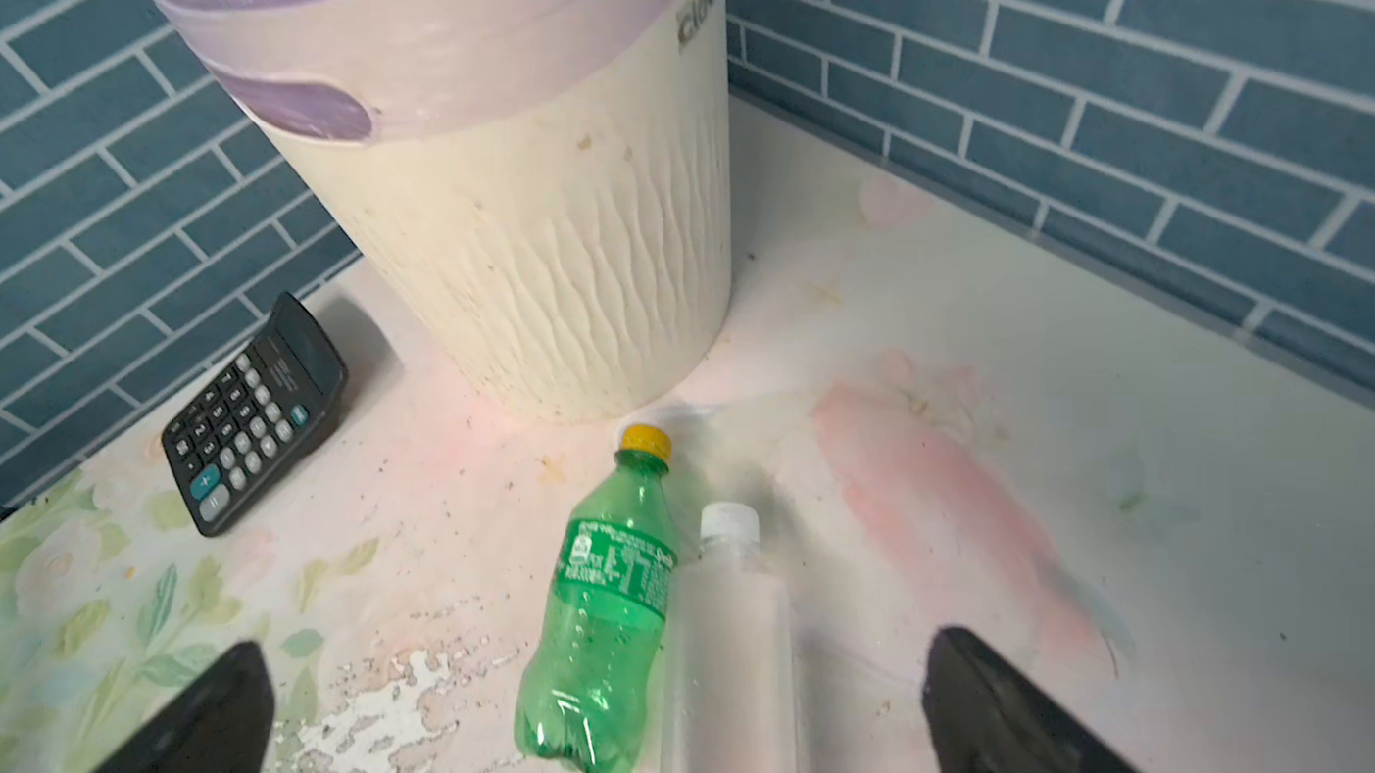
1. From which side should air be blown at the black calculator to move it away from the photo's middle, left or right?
right
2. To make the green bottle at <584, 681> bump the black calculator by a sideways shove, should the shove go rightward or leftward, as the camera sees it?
leftward
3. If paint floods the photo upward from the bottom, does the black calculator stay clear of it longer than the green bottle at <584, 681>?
yes
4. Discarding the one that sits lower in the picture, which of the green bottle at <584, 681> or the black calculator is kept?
the black calculator
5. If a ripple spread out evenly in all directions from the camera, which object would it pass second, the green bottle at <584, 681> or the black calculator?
the black calculator
